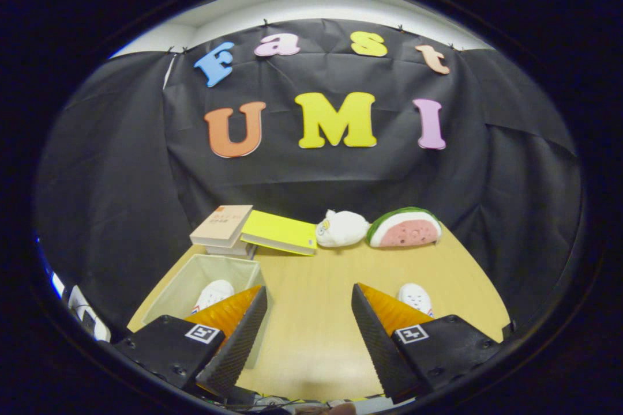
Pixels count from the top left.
**Which way must the camera pan, right or left, for the white canvas shoe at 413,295 to leave the frame without ever passing the middle?**
left

**If the white canvas shoe swapped spots with whatever lies at the centre of the frame, would the white canvas shoe head left or right?**
left

**Turning the picture a quarter turn counterclockwise, is the white plush toy then above or below the tan book at 218,231?**
above

**If the tan book at 218,231 rolls and bumps the white plush toy, does the white plush toy get pushed right or left as the camera sees it?**
right

**In the OpenGL convention, where the camera looks down the negative z axis, which object has the more negative z value, the white plush toy or the white canvas shoe?**
the white plush toy

